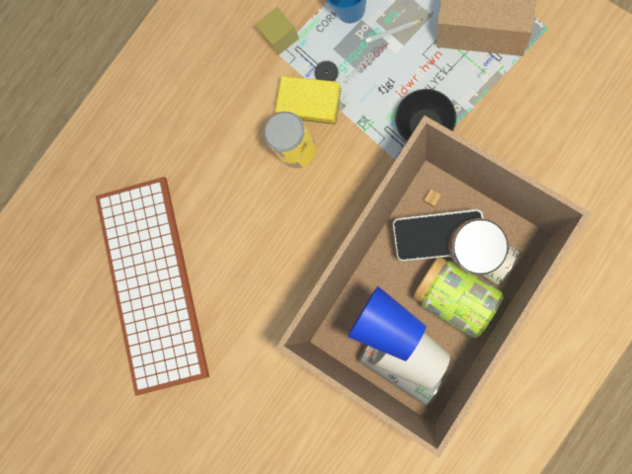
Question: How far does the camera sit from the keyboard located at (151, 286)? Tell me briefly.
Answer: Somewhere near 117.3 centimeters.

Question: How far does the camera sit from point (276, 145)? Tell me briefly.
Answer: Somewhere near 106.0 centimeters.

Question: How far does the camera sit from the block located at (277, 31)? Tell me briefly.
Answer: Somewhere near 116.1 centimeters.

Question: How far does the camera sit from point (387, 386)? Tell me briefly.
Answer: Somewhere near 110.2 centimeters.

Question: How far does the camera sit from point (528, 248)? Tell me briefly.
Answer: Somewhere near 109.3 centimeters.

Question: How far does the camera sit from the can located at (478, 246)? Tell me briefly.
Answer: Somewhere near 99.2 centimeters.

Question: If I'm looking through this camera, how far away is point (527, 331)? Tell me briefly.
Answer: Roughly 108.1 centimeters from the viewpoint.

